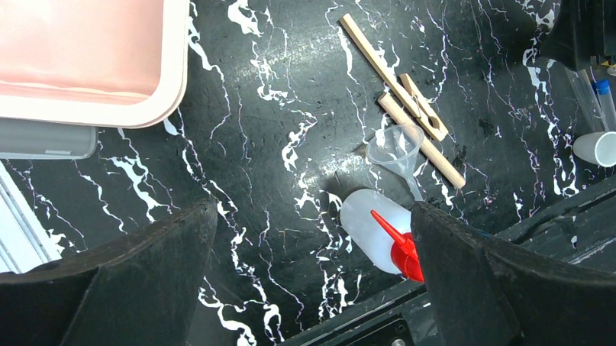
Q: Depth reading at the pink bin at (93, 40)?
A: about 29.8 cm
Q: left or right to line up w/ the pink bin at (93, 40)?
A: left
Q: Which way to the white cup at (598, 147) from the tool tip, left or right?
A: right
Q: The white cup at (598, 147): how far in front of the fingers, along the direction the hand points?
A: about 19.8 cm
